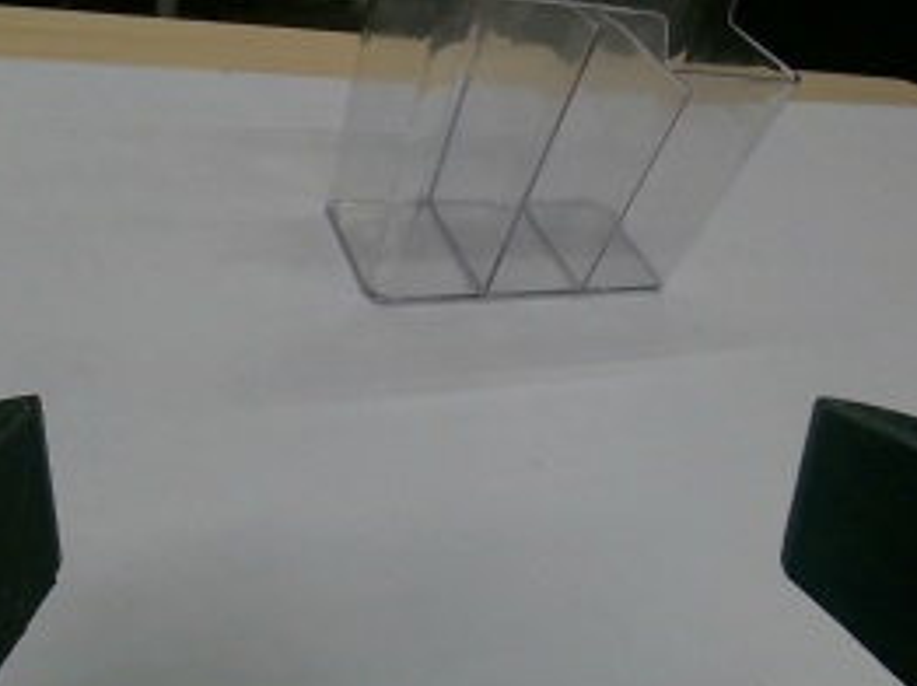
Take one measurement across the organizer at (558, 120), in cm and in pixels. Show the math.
Real span ≈ 13.9 cm
Opposite edges: (341, 148), (750, 148)
Apparent span = 750 - 341 = 409 px
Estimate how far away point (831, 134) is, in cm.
44.3
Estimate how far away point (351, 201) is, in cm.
26.6
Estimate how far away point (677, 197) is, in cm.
26.4
